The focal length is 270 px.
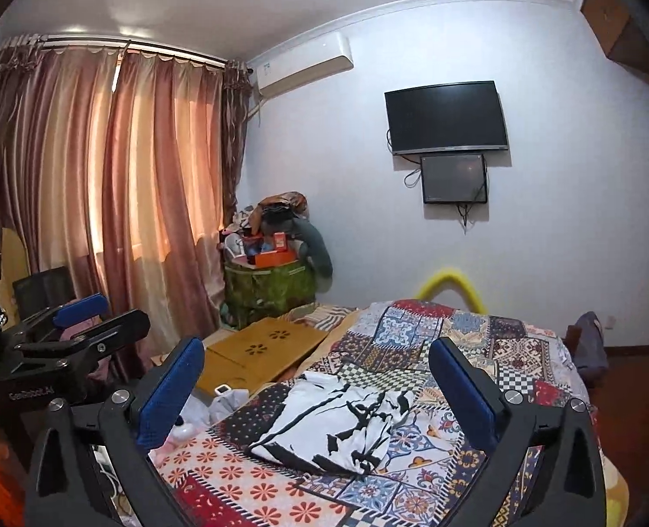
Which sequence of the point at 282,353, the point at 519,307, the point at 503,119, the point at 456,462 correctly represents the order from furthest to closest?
the point at 519,307 > the point at 503,119 > the point at 282,353 > the point at 456,462

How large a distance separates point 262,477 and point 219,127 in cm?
234.3

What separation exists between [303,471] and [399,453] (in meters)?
0.153

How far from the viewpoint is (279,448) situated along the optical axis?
0.366 meters

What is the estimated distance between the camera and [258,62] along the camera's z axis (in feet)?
6.213

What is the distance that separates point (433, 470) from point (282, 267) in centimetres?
156.5

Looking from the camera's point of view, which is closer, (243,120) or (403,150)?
(403,150)

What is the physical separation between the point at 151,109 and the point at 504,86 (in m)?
2.366

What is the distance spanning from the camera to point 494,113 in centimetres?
113.0

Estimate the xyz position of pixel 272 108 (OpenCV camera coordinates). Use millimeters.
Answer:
(-443, -1339, 2016)

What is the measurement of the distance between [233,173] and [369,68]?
1393mm

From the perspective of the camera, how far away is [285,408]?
19.16 inches

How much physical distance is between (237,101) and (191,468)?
8.185 ft

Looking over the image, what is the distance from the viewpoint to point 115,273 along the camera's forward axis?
1282 mm

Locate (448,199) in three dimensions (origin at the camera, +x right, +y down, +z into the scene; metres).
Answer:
(0.721, -0.369, 1.404)

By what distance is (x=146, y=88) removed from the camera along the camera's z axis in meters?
1.321

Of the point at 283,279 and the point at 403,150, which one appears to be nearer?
the point at 403,150

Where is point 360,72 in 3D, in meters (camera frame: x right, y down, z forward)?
(0.266, -1.364, 1.547)

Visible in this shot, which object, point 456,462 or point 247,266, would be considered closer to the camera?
point 456,462

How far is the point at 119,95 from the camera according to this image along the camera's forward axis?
113.6 centimetres

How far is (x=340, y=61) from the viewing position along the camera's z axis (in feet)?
4.966

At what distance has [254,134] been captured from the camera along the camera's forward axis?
216.4cm

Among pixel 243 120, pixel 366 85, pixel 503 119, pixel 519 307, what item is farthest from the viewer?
pixel 243 120
